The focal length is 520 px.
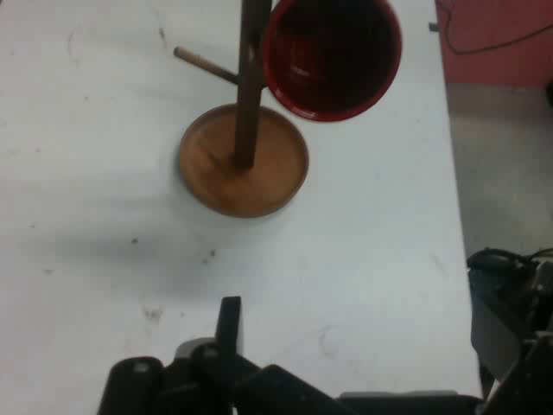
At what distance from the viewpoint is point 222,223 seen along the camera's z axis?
570mm

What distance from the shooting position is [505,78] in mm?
1462

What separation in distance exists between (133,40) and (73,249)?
303 mm

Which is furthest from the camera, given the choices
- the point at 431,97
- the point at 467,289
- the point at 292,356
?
the point at 431,97

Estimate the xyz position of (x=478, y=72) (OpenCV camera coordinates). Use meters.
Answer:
(0.549, -0.369, 1.441)

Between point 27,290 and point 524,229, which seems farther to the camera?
point 524,229

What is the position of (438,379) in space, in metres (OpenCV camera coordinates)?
(0.156, 0.168, 0.511)

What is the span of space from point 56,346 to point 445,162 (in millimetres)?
474

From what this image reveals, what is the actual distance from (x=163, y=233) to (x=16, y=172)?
176 millimetres

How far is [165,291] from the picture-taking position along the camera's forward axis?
0.525 metres

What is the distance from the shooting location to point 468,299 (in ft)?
1.817

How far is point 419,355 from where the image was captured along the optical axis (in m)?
0.521

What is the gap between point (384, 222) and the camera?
0.590 meters

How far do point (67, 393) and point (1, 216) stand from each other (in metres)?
0.200

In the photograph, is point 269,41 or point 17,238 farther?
point 17,238

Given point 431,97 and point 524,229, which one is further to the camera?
point 524,229

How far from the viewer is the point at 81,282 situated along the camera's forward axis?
52.1 cm

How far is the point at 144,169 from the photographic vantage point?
0.593m

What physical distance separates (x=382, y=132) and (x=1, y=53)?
1.586ft

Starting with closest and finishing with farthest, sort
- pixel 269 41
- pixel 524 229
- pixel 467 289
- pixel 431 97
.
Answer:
pixel 269 41, pixel 467 289, pixel 431 97, pixel 524 229

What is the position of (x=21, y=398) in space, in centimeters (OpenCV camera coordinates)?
(-22.6, 16.9, 46.5)

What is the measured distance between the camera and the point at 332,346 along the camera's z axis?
51.6 cm

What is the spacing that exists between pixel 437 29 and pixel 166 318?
21.60 inches
